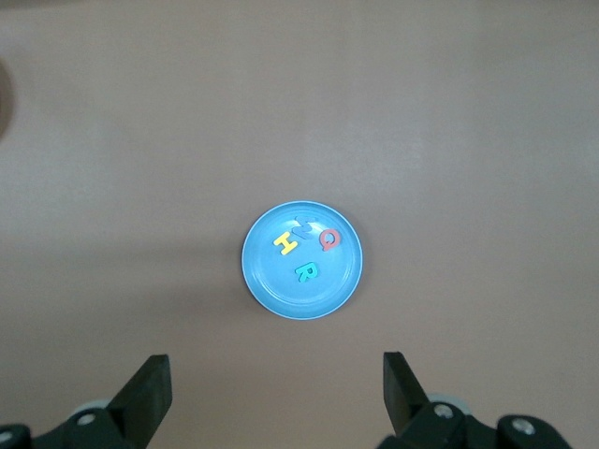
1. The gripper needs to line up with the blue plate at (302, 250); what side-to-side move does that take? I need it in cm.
1.7 centimeters to the right
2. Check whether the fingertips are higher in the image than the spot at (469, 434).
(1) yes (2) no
1
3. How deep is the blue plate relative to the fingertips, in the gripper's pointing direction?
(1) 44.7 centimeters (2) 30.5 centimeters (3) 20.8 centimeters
1
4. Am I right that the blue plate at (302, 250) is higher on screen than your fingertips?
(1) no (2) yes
2
